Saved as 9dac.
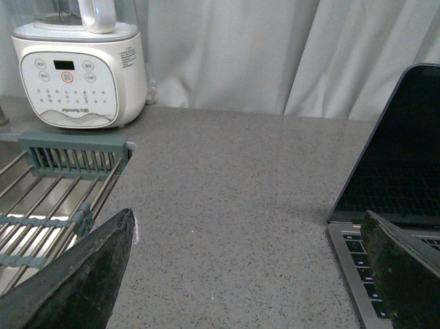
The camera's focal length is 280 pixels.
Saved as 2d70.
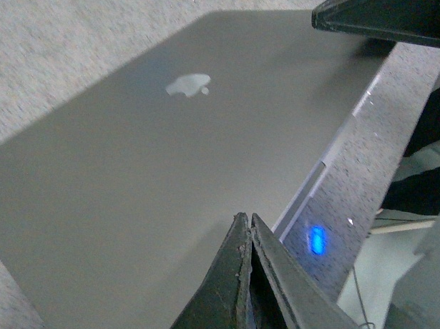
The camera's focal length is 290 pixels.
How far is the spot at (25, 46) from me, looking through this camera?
286mm.

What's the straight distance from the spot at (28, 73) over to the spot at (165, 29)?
154mm.

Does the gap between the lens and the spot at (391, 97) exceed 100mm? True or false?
True.

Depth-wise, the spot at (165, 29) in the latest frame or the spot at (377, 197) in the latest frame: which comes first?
The spot at (377, 197) in the latest frame.

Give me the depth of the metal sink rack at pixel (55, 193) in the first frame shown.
490mm.

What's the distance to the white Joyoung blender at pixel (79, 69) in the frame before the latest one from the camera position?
455mm.

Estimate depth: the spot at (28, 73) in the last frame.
272mm.

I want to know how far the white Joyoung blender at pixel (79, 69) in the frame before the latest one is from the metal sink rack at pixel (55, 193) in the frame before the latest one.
222mm.

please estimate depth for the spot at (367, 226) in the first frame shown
94mm.

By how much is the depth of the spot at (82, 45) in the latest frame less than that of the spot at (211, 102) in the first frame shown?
349mm.

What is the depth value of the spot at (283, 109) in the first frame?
661mm.

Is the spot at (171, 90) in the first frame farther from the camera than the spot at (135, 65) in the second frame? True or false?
True.

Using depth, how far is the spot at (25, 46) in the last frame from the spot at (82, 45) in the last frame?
52mm.

